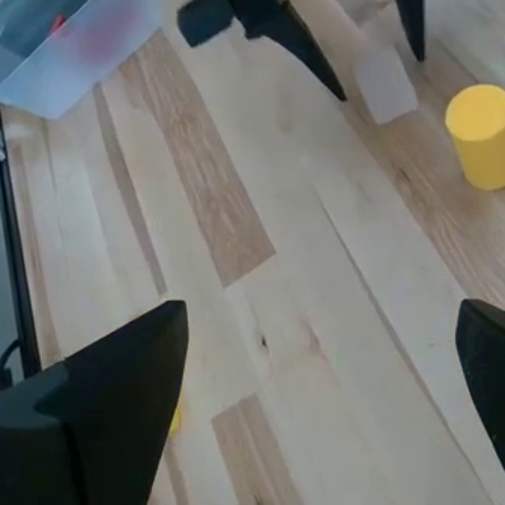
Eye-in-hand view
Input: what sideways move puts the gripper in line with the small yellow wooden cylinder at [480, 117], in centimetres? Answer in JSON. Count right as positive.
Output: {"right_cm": 8.4}
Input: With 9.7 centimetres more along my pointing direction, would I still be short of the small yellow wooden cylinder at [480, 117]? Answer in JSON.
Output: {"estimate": true}
